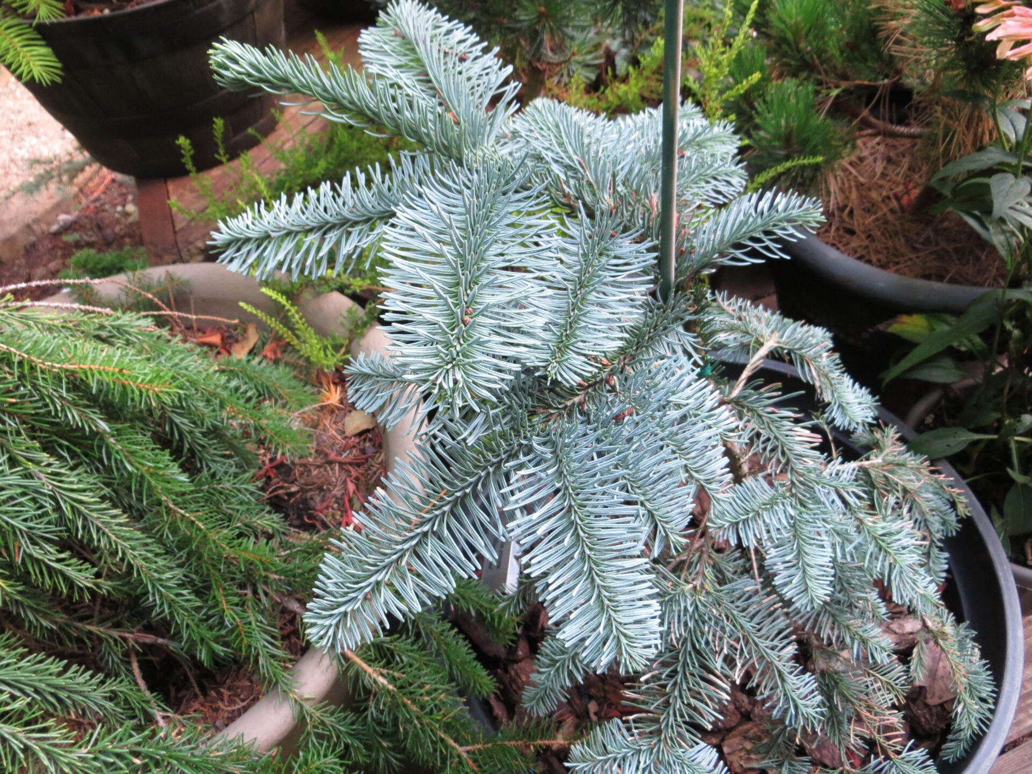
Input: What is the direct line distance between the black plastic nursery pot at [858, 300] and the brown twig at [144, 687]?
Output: ~48.6 cm
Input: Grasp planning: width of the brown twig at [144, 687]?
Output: ~0.3 cm
